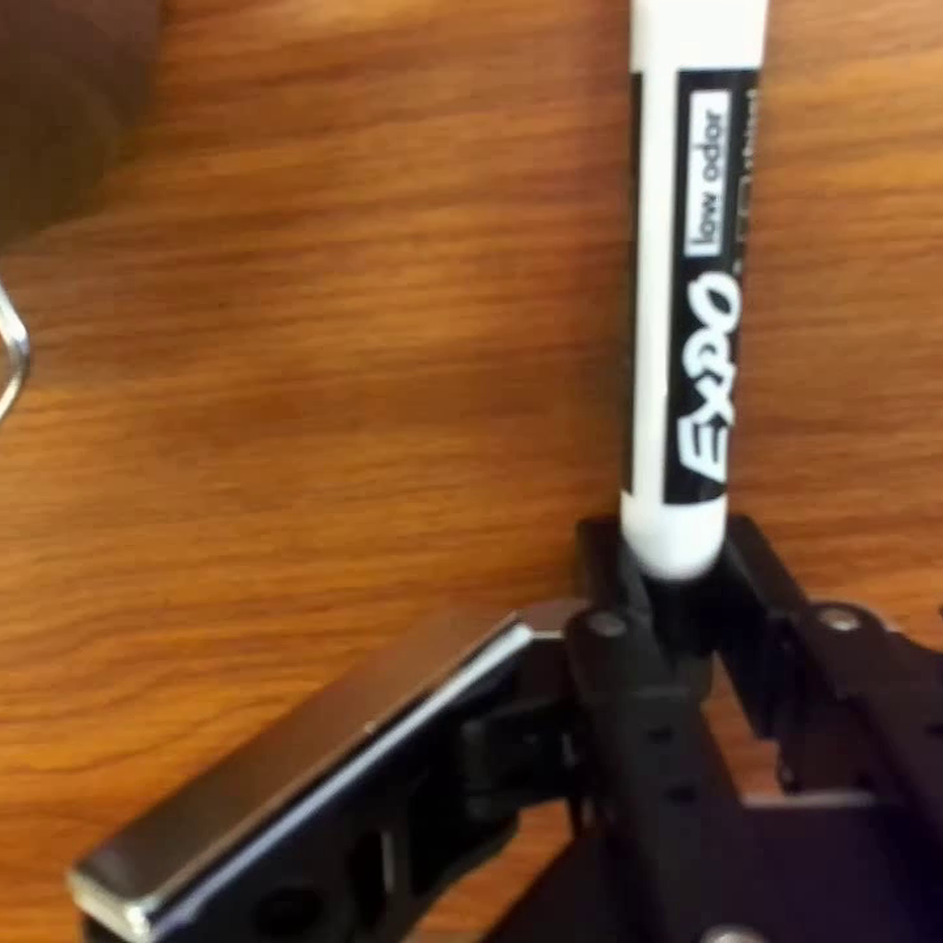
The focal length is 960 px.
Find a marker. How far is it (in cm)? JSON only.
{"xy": [684, 312], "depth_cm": 13.4}
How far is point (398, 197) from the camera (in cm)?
15.7
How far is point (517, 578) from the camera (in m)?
0.182
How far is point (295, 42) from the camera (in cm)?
14.9
